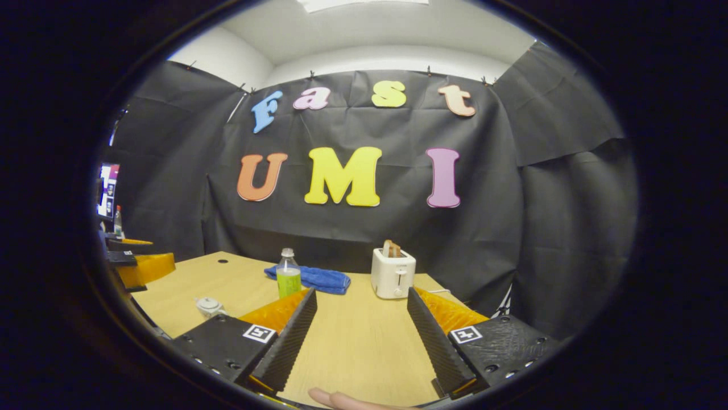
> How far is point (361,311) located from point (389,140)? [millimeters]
814 millimeters
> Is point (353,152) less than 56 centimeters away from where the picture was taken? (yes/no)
no
